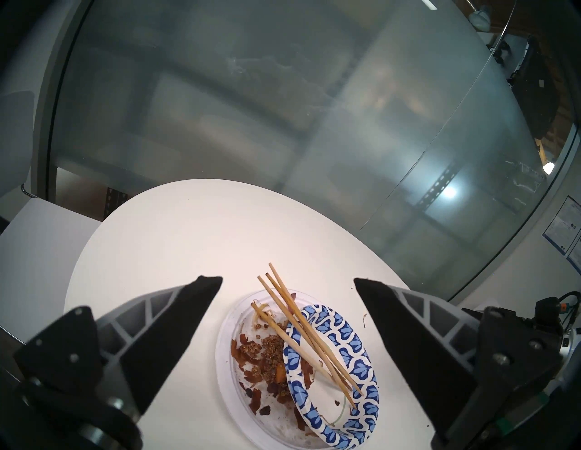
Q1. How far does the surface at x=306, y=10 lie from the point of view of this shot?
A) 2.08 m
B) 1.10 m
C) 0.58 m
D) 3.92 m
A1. C

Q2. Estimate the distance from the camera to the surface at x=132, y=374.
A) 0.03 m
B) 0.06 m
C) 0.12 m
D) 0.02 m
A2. B

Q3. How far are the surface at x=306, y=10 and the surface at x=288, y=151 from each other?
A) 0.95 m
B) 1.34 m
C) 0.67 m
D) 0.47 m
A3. D

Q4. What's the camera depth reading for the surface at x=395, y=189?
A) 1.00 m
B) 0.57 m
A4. A

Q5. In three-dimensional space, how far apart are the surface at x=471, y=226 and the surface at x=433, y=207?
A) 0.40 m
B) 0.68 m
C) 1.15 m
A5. A

